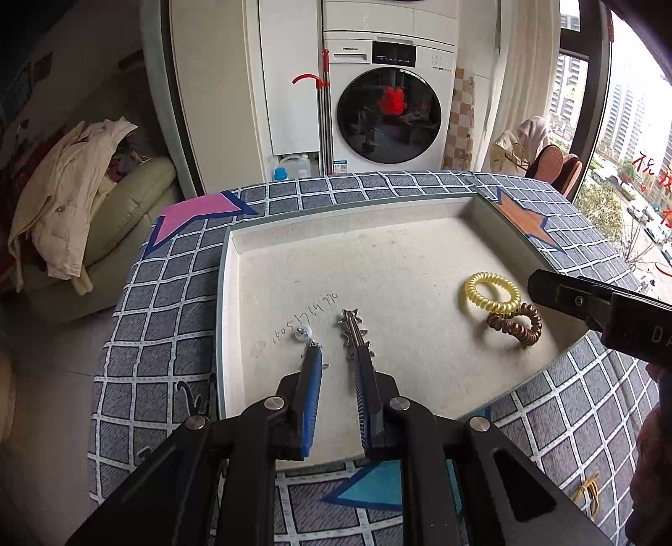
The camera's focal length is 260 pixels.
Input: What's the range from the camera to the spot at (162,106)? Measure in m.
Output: Approx. 0.589 metres
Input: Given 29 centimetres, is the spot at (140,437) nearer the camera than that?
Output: Yep
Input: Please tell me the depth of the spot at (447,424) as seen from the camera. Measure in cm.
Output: Approx. 6.7 centimetres
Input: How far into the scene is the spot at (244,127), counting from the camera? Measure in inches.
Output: Approx. 28.7 inches
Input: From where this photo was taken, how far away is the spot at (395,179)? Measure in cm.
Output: Approx. 35.2 centimetres
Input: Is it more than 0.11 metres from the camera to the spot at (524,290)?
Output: Yep
